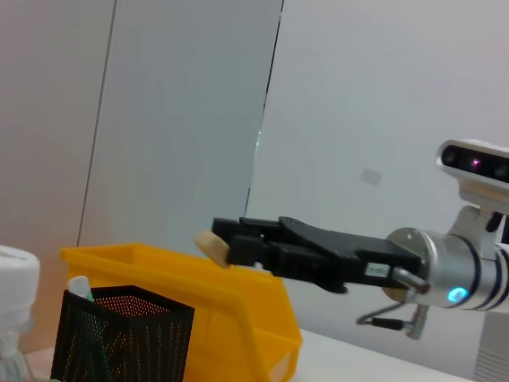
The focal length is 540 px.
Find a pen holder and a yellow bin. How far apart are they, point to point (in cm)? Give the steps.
Pen holder: pixel (121, 347), depth ~ 37.0 cm
Yellow bin: pixel (245, 338), depth ~ 45.6 cm
Difference across the image ~ 8.9 cm
Depth difference = 45.6 - 37.0 = 8.6 cm
Straight-line distance = sqrt(difference across the image**2 + depth difference**2) = sqrt(8.9**2 + 8.6**2) = 12.4 cm
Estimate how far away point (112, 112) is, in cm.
61.5
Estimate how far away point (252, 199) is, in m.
0.97
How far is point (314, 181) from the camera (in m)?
0.93
